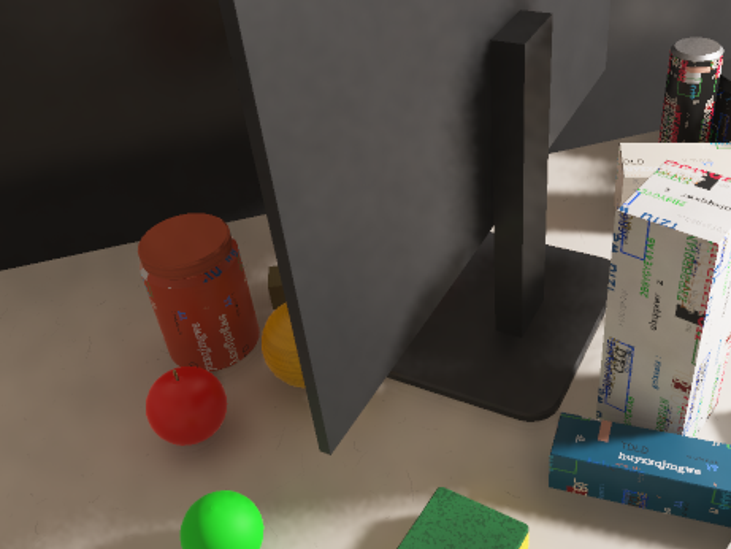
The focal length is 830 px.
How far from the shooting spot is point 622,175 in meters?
0.807

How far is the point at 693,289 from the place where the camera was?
0.517 metres

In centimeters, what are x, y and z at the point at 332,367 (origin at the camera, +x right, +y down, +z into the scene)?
(-1.9, 5.3, 48.0)

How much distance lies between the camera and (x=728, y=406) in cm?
65.1

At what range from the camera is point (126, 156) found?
39.78 inches

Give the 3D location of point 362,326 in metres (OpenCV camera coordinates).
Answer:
(-0.002, 0.031, 0.502)

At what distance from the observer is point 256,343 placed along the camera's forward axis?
76.2cm

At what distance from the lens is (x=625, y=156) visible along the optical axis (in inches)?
32.38

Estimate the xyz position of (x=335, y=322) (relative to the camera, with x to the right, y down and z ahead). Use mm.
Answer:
(-17, 27, 471)

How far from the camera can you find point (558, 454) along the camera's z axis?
1.925 ft

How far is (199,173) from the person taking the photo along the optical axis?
1045mm

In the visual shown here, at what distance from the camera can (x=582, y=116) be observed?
44.02 inches

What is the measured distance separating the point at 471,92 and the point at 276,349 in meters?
0.262
